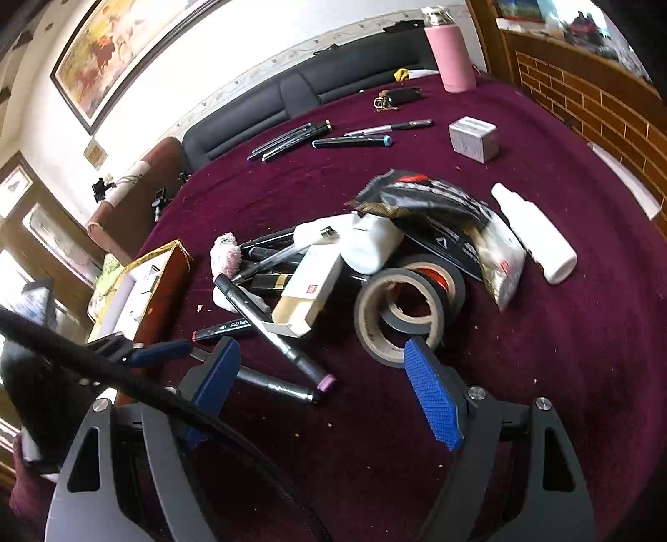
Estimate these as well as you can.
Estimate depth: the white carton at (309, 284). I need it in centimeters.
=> 18.0 cm
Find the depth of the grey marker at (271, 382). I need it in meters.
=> 0.170 m
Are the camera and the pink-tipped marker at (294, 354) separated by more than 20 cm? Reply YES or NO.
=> NO
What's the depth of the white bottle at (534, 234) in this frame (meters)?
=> 0.133 m
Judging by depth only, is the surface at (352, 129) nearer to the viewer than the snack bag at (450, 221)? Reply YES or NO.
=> NO
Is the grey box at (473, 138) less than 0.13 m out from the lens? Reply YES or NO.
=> NO
